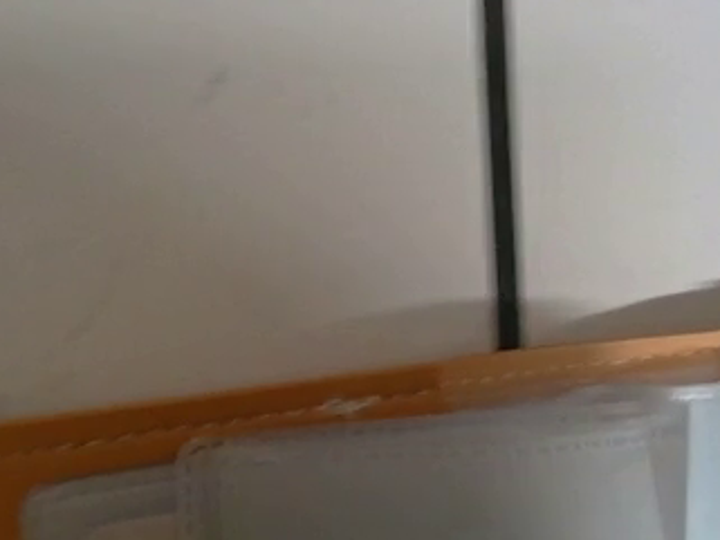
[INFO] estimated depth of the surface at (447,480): 10.0 centimetres
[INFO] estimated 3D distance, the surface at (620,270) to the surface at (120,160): 6.2 centimetres
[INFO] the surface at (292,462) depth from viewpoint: 9.5 centimetres
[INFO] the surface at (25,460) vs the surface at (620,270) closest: The surface at (25,460)
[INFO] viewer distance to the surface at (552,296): 11.0 centimetres
